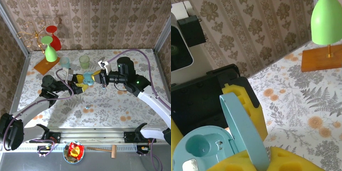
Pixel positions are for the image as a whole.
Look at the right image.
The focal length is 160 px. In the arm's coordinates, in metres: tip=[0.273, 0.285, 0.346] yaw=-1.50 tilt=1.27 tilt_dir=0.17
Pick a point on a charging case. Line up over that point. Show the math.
Charging case: pixel (206, 141)
Going straight down, the gripper lands at: (262, 156)
Offset right in the picture ≈ -0.040 m
Offset up in the picture ≈ 0.016 m
Picture right, in the arm's axes = (cos(yaw), sin(yaw)) = (cos(-1.50), sin(-1.50)) = (0.071, -0.997)
Picture up, in the arm's axes = (-sin(yaw), cos(yaw)) = (0.997, 0.071)
Move = offset right × picture right + offset up × picture up = -0.040 × (0.071, -0.997) + 0.016 × (0.997, 0.071) = (0.013, 0.041) m
Target = tip + move = (0.273, 0.285) + (0.013, 0.041) = (0.286, 0.326) m
Distance to move = √(0.013² + 0.041²) = 0.043 m
Already lined up (within 0.02 m)? 0.043 ≥ 0.02, so no
